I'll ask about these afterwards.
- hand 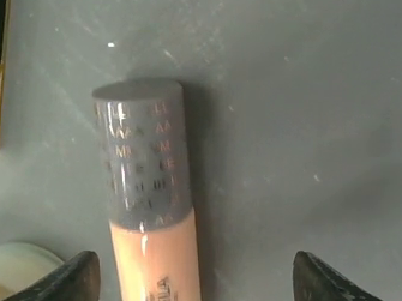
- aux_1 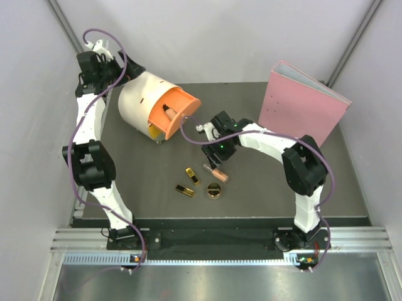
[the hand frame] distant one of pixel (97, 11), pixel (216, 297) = pixel (216, 297)
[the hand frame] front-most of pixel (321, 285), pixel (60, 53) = pixel (321, 285)
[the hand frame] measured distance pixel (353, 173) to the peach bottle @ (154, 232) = 0.073 m
